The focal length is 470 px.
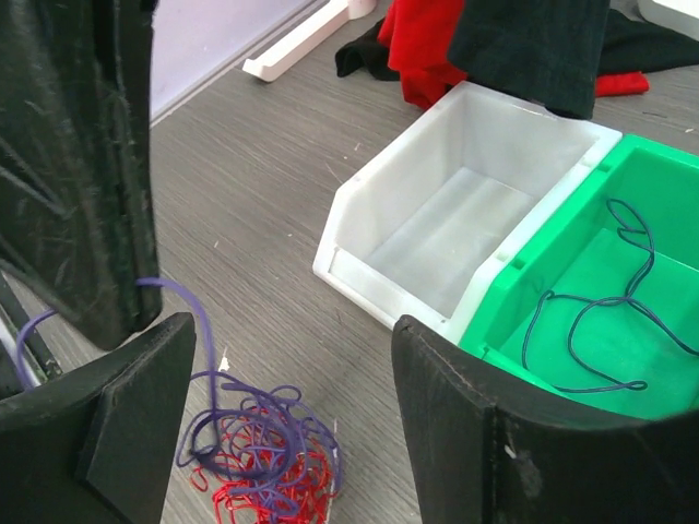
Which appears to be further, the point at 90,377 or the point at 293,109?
the point at 293,109

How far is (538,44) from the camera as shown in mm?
257

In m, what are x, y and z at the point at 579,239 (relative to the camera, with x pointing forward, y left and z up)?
(0.330, -0.151, 0.015)

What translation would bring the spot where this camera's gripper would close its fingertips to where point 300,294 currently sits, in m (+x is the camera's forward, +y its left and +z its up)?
(0.230, 0.021, -0.006)

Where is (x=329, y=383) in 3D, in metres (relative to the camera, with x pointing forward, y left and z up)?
(0.331, 0.015, -0.085)

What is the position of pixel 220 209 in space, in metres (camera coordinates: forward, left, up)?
(0.450, 0.127, 0.052)

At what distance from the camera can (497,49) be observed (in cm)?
26.0

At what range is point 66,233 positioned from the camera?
103 millimetres

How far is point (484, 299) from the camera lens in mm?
272

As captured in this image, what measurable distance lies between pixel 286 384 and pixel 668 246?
0.905ft

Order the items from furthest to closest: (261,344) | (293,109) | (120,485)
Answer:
(293,109)
(261,344)
(120,485)

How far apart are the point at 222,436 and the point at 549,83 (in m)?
0.30

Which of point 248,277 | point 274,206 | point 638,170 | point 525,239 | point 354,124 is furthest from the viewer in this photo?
point 354,124

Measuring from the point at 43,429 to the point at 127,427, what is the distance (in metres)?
0.03

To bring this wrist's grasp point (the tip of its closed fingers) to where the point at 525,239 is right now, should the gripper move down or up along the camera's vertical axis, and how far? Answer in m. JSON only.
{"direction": "up", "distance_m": 0.033}

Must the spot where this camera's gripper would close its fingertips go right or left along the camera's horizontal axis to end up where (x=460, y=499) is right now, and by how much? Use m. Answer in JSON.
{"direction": "right", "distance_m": 0.040}

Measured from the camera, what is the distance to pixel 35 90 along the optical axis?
0.09 metres

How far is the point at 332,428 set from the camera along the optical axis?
31.2 centimetres

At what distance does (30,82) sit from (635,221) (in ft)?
1.18

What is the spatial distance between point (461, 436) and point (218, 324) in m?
0.31

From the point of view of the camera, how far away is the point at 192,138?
527 millimetres

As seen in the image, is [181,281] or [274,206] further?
[274,206]

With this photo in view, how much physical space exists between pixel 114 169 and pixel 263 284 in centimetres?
29.0

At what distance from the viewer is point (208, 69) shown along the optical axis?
668mm

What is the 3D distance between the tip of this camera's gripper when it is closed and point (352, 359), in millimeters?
198

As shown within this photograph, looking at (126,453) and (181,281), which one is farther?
(181,281)

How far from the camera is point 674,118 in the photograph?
424mm
